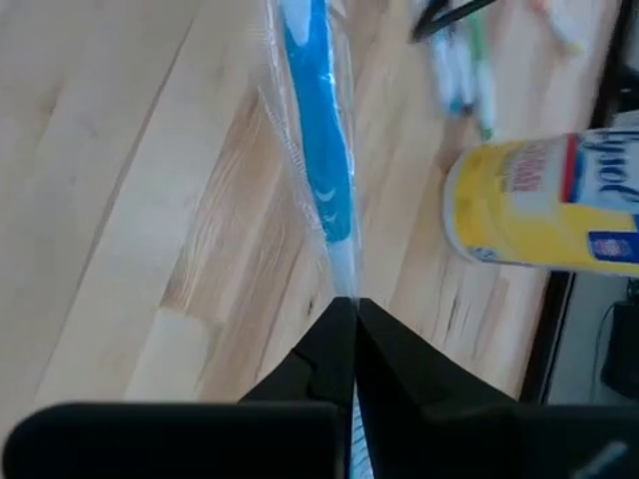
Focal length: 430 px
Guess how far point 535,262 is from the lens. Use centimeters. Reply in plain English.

Point 535,262 has a depth from the camera of 33.6 centimeters.

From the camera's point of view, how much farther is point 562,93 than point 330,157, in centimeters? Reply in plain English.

The depth gap between point 330,157 and the farther point 562,93 is 38.7 centimeters.

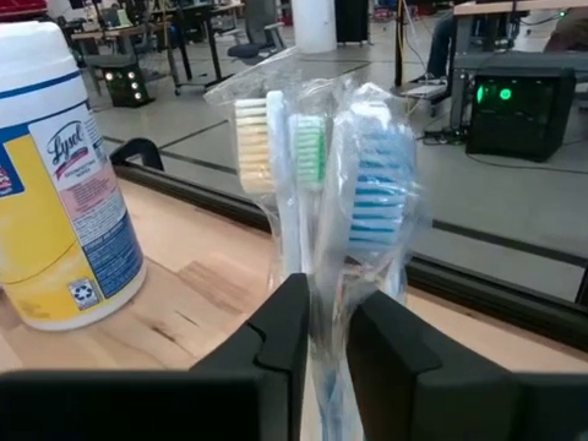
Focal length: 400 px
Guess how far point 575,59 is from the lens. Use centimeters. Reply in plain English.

Point 575,59 has a depth from the camera of 234.4 centimeters.

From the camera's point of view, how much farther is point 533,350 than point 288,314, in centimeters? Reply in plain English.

The depth gap between point 288,314 and the farther point 533,350 is 17.3 centimeters.

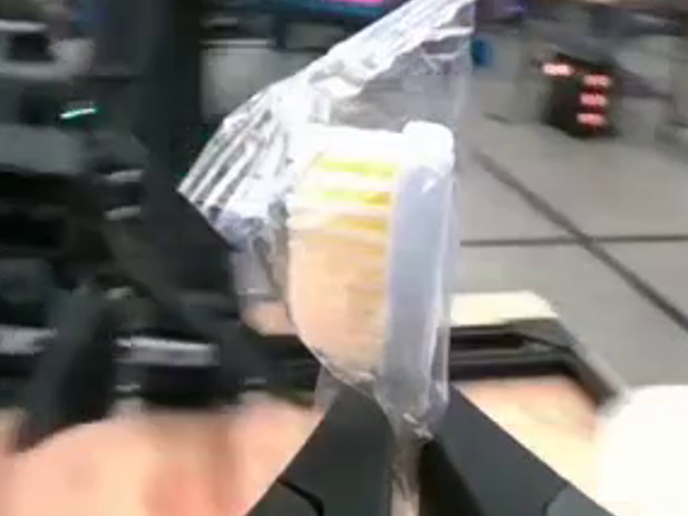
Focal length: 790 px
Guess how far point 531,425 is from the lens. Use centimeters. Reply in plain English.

Point 531,425 has a depth from the camera of 69.5 centimeters.

